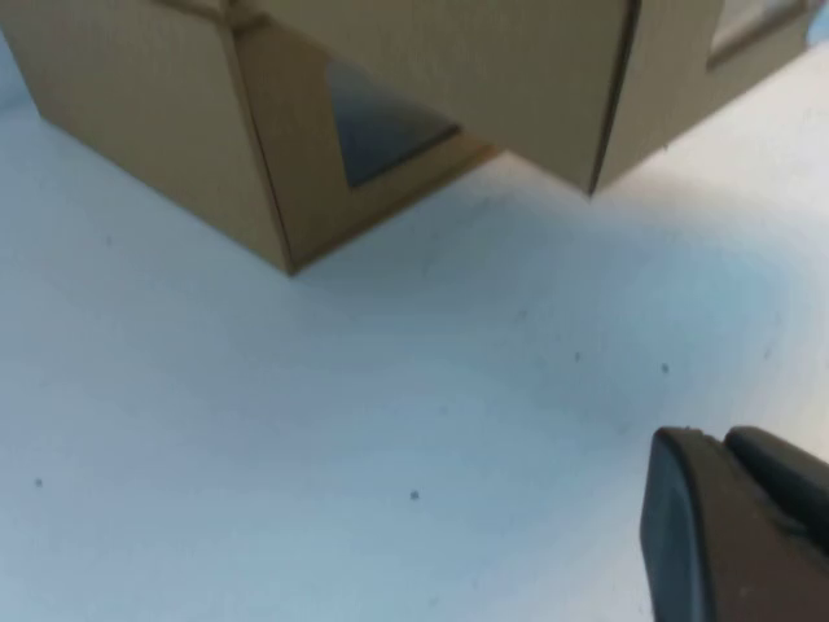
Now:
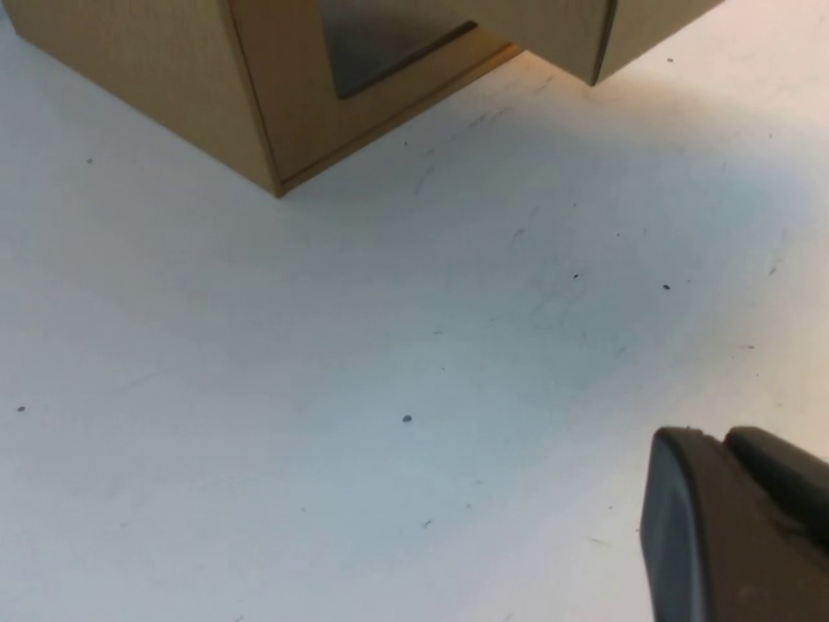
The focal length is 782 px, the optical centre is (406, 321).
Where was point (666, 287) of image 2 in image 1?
[664, 368]
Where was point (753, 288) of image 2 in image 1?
[747, 371]
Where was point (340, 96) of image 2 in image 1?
[351, 185]
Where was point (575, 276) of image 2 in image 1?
[575, 357]
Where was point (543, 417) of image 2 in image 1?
[545, 498]
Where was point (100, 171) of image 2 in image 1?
[120, 252]
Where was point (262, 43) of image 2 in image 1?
[278, 137]
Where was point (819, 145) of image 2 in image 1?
[809, 232]
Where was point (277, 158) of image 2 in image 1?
[290, 242]
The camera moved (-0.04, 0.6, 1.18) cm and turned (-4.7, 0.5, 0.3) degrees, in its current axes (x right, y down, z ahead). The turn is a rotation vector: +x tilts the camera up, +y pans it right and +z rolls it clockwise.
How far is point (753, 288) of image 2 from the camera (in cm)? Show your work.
Match in image 1: (747, 371)
Lens distortion: small
Corrected for the turn = (747, 371) rotated by (4.7, -0.5, -0.3) degrees = (738, 305)
Shift in y = 305 - 288 = 17 px
Pixels from centre = 305 - 321 = -16 px
Depth = (focal length · move down - pixels from centre · move ahead) / shift = (782 · 0.6 - (-16) · 1.18) / 17 = (469.2 - (-18.88)) / 17 = 488.08 / 17 = 28.7 cm
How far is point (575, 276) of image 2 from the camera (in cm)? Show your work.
Match in image 1: (575, 357)
Lens distortion: small
Corrected for the turn = (575, 357) rotated by (4.7, -0.5, -0.3) degrees = (568, 292)
Shift in y = 292 - 276 = 16 px
Pixels from centre = 292 - 321 = -29 px
Depth = (focal length · move down - pixels from centre · move ahead) / shift = (782 · 0.6 - (-29) · 1.18) / 16 = (469.2 - (-34.22)) / 16 = 503.42 / 16 = 31.5 cm
